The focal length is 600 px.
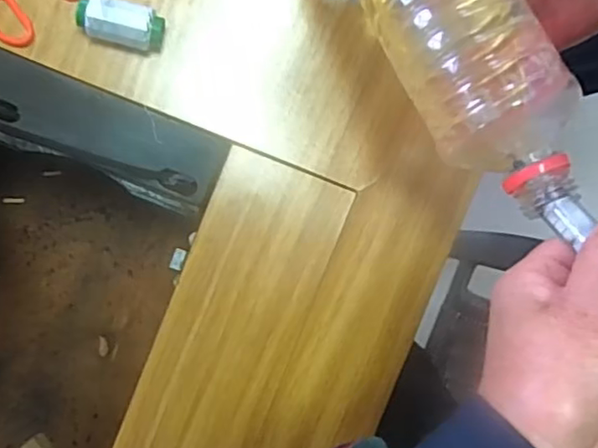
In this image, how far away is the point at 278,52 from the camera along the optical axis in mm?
411

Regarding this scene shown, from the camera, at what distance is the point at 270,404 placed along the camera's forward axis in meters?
0.420

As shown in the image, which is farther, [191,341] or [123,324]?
[123,324]

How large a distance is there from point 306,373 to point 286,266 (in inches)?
3.03

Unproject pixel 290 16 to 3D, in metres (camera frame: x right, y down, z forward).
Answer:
(-0.008, -0.141, 0.409)

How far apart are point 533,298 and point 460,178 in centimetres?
17.2

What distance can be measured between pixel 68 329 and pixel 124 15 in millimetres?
346

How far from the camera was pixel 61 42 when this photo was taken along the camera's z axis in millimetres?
385

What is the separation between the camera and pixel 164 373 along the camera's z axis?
1.346 feet

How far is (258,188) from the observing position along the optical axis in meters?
0.413

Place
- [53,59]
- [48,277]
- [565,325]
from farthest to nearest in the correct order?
[48,277]
[53,59]
[565,325]

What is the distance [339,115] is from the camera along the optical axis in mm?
418

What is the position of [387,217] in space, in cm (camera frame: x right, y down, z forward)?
(5.9, -0.5, 42.6)

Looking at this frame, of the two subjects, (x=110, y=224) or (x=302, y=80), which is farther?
(x=110, y=224)

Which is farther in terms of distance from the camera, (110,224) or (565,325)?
(110,224)

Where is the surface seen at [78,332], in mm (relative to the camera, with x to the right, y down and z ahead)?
(-224, 109, 588)

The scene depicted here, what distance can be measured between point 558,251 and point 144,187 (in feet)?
0.854

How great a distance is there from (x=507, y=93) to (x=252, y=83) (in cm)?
16.5

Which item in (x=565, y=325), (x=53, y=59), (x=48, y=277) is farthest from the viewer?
(x=48, y=277)

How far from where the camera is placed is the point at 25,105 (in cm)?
38.5

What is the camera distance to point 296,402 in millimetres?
424

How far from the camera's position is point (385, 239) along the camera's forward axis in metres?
0.426

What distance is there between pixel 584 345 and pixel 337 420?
0.227m
